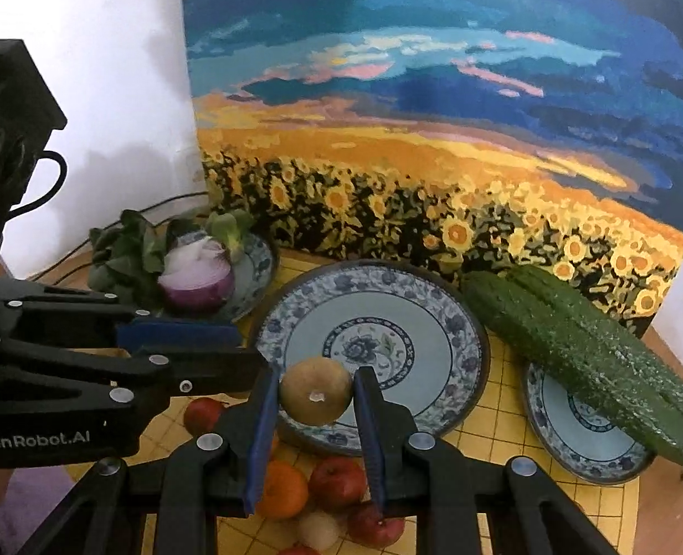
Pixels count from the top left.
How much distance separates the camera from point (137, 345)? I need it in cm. Somewhere near 12.3 cm.
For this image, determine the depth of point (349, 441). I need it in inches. Looks like 7.4 in.
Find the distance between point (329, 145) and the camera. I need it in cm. Its depth is about 27.5 cm.
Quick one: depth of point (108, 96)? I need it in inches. About 11.7 in from the camera.
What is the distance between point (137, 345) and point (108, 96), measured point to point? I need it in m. roughly 0.360 m
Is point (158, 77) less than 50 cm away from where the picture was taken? Yes
